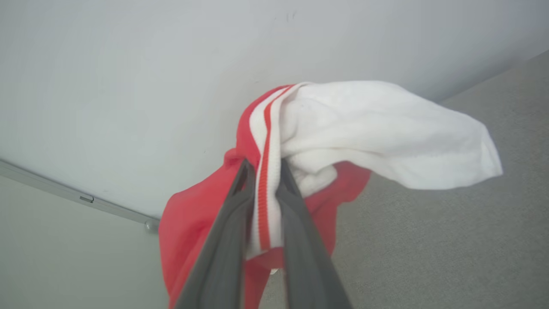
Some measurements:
- How big is the depth gap between the metal rail at 86,198 and the spot at 419,33? Measure in mm. Digits only.
= 114
- Give the depth of the spot at 122,149 relative to the camera. Measure in mm. Digits only.
= 513
- Does the gap between the lens and the spot at 380,185 exceed 900 mm?
= Nope.
- How far is the spot at 86,56 from where the picture was taken? Measure in mm. Digits only.
= 344
